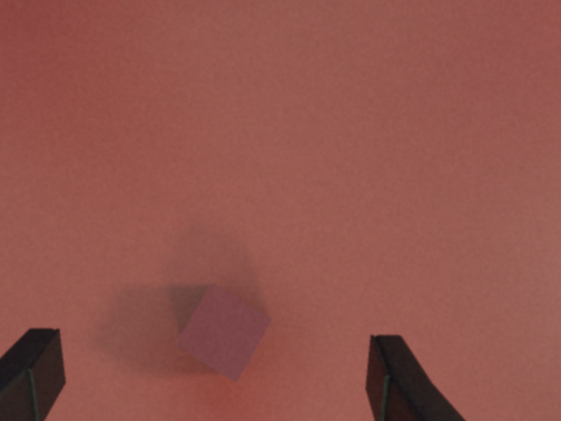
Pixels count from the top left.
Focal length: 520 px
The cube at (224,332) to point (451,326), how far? About 115 mm, straight-line.
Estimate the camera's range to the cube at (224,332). I'd say 220 mm.
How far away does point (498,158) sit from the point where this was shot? Roughly 277 mm from the viewpoint.
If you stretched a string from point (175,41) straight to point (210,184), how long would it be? 80 mm
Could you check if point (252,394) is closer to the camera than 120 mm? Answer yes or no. No.
